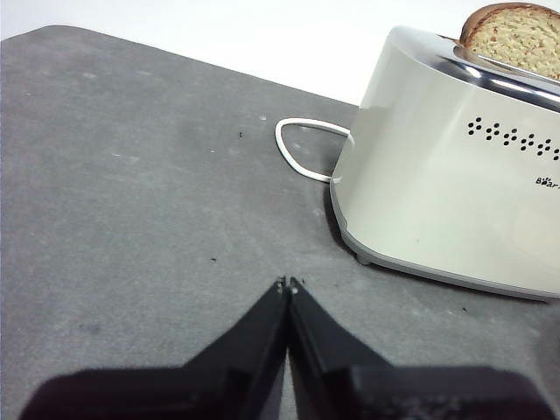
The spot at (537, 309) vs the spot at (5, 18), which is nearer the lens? the spot at (537, 309)
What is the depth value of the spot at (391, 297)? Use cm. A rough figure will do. 33 centimeters
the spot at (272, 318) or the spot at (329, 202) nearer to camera the spot at (272, 318)
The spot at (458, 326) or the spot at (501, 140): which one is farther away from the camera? the spot at (458, 326)
